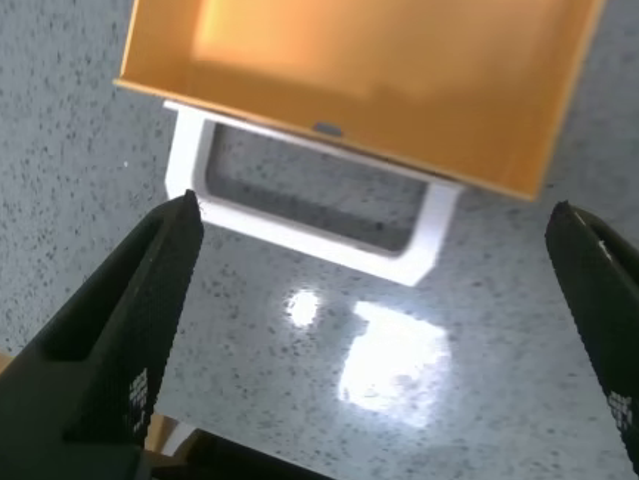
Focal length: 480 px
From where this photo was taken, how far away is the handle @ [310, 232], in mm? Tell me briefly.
The handle @ [310, 232] is at a depth of 244 millimetres.
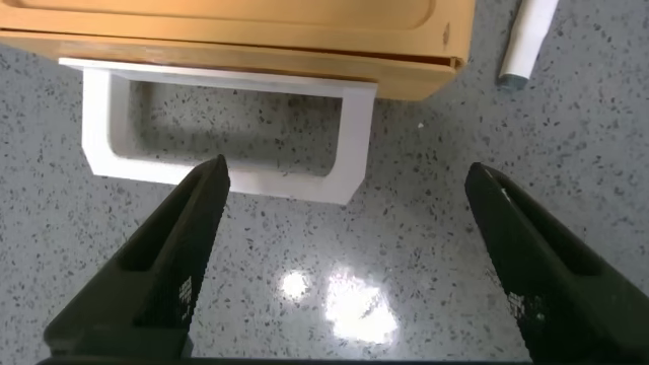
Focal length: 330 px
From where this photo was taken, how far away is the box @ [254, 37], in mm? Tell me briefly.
The box @ [254, 37] is at a depth of 118 millimetres.
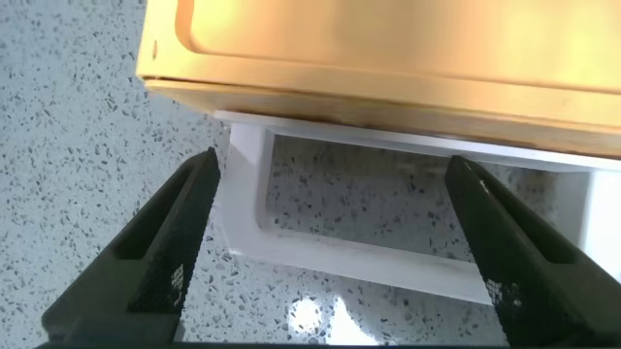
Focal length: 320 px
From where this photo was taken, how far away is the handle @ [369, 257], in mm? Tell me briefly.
The handle @ [369, 257] is at a depth of 121 millimetres.
